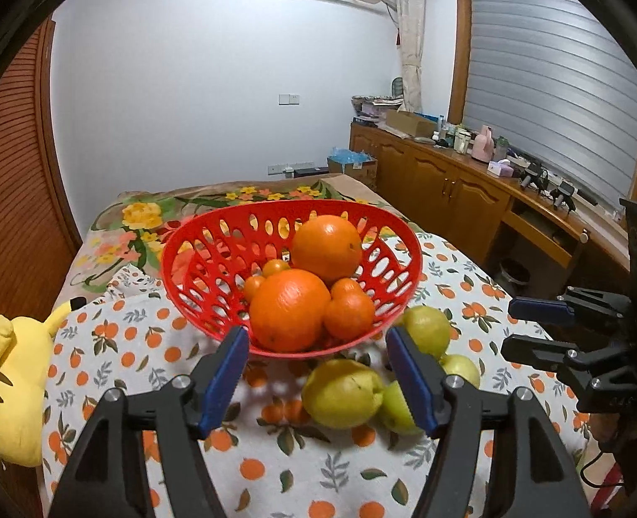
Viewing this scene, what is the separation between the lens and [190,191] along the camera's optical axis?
1.16 meters

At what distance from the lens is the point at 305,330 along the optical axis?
207 mm

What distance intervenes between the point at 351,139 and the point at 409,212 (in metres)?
0.93

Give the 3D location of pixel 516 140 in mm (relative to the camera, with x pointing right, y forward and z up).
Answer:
(1286, 1158, 777)

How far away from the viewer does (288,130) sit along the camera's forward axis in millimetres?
1916

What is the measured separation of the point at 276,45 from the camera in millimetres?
1420

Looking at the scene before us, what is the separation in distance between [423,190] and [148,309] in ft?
5.32

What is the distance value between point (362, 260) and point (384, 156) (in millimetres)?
1733

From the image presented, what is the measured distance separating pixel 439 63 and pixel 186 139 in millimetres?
2059

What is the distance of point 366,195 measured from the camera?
1.25m

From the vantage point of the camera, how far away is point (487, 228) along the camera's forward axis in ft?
3.76

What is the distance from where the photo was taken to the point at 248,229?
321 mm

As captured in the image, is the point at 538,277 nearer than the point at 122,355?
No

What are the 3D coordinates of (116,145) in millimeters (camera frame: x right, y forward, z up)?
(-1528, 1338, 862)

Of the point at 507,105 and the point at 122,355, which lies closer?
the point at 122,355

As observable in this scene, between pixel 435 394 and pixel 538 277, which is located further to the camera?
pixel 538 277

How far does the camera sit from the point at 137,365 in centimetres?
21.2
